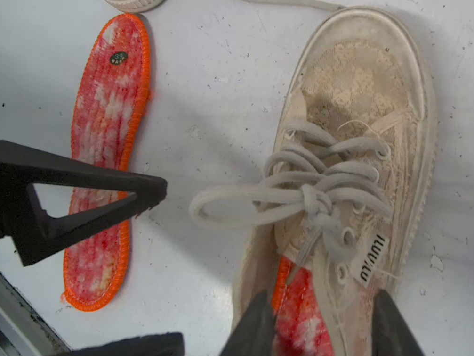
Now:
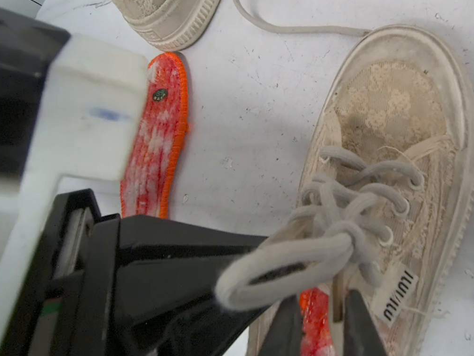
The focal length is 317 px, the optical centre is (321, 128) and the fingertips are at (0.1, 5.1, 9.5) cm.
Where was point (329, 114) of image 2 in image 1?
[296, 94]
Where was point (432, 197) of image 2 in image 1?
[398, 165]
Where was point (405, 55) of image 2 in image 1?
[367, 34]
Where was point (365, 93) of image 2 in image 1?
[330, 72]
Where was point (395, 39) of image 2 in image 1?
[357, 19]
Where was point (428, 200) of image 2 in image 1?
[395, 168]
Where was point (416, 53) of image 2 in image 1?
[377, 33]
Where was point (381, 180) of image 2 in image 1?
[350, 155]
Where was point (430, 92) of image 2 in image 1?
[392, 68]
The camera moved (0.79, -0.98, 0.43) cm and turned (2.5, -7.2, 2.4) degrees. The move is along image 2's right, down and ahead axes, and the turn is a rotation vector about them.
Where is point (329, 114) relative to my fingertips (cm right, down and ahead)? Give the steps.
In image 1: (296, 94)
Lens distortion: small, but non-square pixels can throw off triangulation
Estimated depth: about 19.7 cm
Right of the camera = (x - centre x) * depth / focal length = (329 - 321) * 19.7 / 317 = 0.5 cm
Down from the camera = (y - centre y) * depth / focal length = (114 - 128) * 19.7 / 317 = -0.9 cm
Offset = (right, down, depth) - fingertips = (0.5, -0.9, 19.7) - (0.1, 5.1, 9.5) = (0.4, -6.0, 10.2) cm
Between the fingers? no
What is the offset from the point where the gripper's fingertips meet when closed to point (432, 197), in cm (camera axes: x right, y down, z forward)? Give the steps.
In image 1: (398, 165)
Lens distortion: small, but non-square pixels can throw off triangulation
Estimated depth: about 16.3 cm
Right of the camera: about 5.7 cm
Down from the camera: about 3.3 cm
Offset = (right, down, depth) - fingertips = (5.7, 3.3, 16.3) - (0.1, 5.1, 9.5) = (5.6, -1.8, 6.8) cm
Between the fingers? no
